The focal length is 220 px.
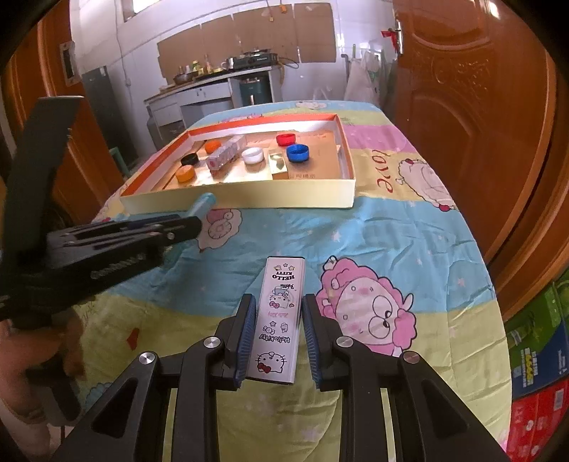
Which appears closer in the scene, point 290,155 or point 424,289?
point 424,289

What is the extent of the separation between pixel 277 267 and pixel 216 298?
58 mm

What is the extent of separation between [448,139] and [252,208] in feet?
2.16

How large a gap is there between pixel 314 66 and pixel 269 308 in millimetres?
2168

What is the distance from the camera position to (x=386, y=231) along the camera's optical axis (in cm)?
18.3

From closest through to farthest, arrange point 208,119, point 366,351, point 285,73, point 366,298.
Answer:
point 366,351 → point 366,298 → point 208,119 → point 285,73

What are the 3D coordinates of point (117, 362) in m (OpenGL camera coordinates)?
(-0.137, -0.100, -0.125)

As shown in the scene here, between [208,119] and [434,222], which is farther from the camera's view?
[208,119]

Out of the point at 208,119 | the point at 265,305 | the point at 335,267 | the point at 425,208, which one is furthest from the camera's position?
the point at 208,119

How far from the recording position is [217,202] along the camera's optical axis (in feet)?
0.74

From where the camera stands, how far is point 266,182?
0.654 ft

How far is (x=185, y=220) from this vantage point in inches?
6.30

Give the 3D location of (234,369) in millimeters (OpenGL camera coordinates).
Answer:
(-16, -43, -65)

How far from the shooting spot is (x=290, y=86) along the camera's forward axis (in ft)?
5.40

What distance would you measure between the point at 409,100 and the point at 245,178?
884 millimetres

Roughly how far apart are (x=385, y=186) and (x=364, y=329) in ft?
0.56

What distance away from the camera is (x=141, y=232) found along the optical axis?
11.1cm

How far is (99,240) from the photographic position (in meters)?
0.09

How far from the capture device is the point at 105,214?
0.28 metres

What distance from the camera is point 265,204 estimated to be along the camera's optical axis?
8.69 inches

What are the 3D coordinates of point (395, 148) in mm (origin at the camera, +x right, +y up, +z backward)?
(187, 155, -297)

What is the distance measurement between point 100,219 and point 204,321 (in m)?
0.29

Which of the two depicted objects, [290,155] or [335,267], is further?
[290,155]
